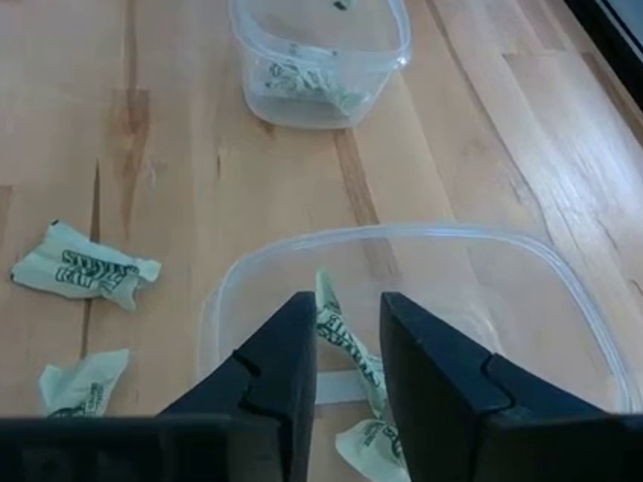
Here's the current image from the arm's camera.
Query: Who's closer to the camera, the wrapper at pixel 342,336 or the tub at pixel 520,292? Tell me briefly.
Result: Going with the wrapper.
Query: Which is closer: pixel 37,259, pixel 614,233? Tell me briefly.
Result: Going with pixel 37,259.
Query: Along the viewing direction, how far away is pixel 88,78? (in centimeters) Round it. Answer in a sentence.
Result: That's 25 cm.
